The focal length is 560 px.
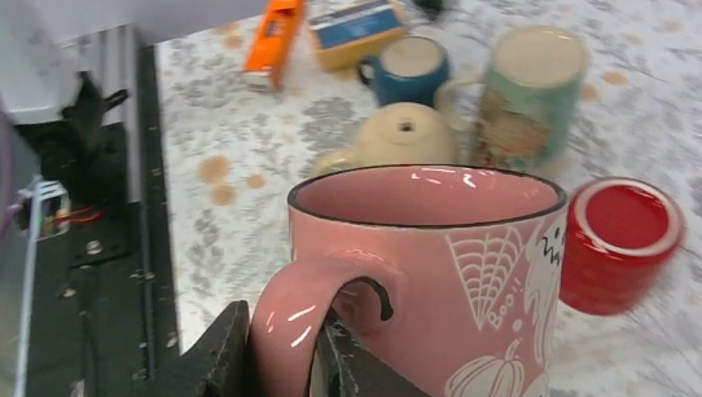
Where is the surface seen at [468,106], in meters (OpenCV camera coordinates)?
(0.127, -0.100, 0.649)

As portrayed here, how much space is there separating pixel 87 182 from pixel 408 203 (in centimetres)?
45.6

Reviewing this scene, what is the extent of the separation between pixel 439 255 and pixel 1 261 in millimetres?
595

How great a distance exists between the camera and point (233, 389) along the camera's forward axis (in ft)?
0.368

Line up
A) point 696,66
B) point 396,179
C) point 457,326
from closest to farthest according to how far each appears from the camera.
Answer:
point 457,326 < point 396,179 < point 696,66

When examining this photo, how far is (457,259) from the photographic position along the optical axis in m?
0.144

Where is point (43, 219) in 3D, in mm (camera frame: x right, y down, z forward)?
(-352, 22, 603)

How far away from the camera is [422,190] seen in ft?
0.728

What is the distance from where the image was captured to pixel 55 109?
1.576ft

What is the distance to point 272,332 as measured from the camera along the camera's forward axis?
0.394 ft

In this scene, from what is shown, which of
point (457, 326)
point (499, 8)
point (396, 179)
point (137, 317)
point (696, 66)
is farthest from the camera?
point (499, 8)

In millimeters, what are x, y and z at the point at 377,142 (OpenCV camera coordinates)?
(22, -49, 513)

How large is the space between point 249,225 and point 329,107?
180 mm

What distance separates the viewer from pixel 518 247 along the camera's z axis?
0.149 metres

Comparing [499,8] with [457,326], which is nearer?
[457,326]

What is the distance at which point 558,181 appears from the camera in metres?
0.577

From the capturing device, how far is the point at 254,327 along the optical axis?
0.124 m

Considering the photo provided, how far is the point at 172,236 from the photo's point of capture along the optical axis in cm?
57.6

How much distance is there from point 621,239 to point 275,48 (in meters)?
0.441

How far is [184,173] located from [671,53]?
0.553 m

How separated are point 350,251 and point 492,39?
0.621 m

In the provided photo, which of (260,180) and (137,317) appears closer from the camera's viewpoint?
(137,317)

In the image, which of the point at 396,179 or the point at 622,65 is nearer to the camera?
the point at 396,179
